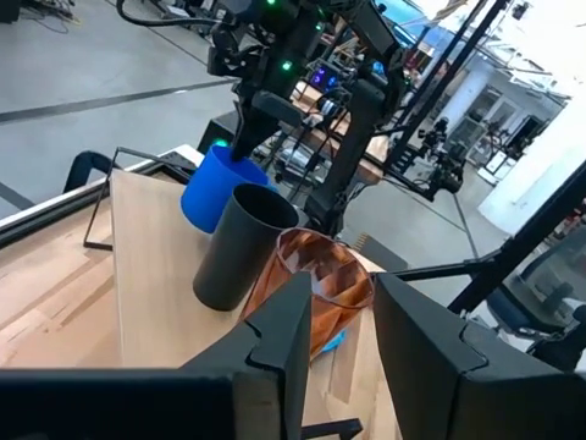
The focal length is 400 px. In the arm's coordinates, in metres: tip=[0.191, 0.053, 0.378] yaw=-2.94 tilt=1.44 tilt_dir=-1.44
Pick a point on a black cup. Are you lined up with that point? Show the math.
Black cup: pixel (249, 240)
Where the gripper would land if lowered vertically: below the picture
Error right in the picture ~ 0.000 m
Error up in the picture ~ 0.241 m
Picture right, in the arm's axes = (cos(yaw), sin(yaw)) = (cos(-2.94), sin(-2.94)) = (-0.980, -0.200)
Picture up, in the arm's axes = (-sin(yaw), cos(yaw)) = (0.200, -0.980)
Move = error right * picture right + error up * picture up = 0.000 * (-0.980, -0.200) + 0.241 * (0.200, -0.980) = (0.048, -0.236) m
Goal = tip + move = (0.191, 0.053) + (0.048, -0.236) = (0.239, -0.183) m
Length of the move = sqrt(0.048**2 + (-0.236)**2) = 0.241 m
Lined up (within 0.02 m)? 0.241 >= 0.02, so no
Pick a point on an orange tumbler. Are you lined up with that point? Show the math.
Orange tumbler: pixel (308, 252)
Where the gripper would land if lowered vertically: below the picture
Error right in the picture ~ 0.047 m
Error up in the picture ~ 0.210 m
Picture right, in the arm's axes = (cos(yaw), sin(yaw)) = (cos(-2.94), sin(-2.94)) = (-0.980, -0.200)
Picture up, in the arm's axes = (-sin(yaw), cos(yaw)) = (0.200, -0.980)
Move = error right * picture right + error up * picture up = 0.047 * (-0.980, -0.200) + 0.210 * (0.200, -0.980) = (-0.004, -0.215) m
Goal = tip + move = (0.191, 0.053) + (-0.004, -0.215) = (0.187, -0.162) m
Length of the move = sqrt((-0.004)**2 + (-0.215)**2) = 0.215 m
Lined up (within 0.02 m)? 0.215 >= 0.02, so no
